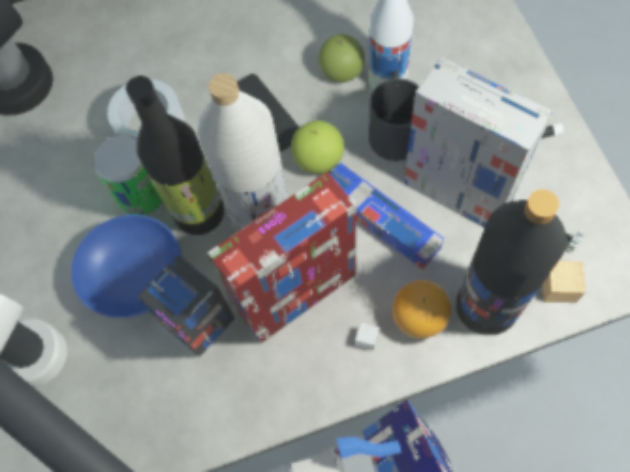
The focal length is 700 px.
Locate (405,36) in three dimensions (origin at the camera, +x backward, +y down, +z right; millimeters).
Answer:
(-990, -277, 126)

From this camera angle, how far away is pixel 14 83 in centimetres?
110.0

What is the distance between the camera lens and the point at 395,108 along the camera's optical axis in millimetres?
1067

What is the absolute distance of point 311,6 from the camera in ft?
3.89

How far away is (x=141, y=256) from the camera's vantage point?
101.1cm

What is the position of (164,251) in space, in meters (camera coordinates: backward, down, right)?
(-1.004, 0.023, -0.215)

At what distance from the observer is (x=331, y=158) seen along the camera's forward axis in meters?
1.01

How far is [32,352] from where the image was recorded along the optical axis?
0.90 metres

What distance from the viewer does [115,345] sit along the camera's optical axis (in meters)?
0.96

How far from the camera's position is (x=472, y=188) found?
36.72 inches

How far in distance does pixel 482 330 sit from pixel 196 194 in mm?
419

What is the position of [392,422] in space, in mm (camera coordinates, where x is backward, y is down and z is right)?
(-800, 218, 90)

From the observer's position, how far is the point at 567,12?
2.23m

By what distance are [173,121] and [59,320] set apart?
35.1cm
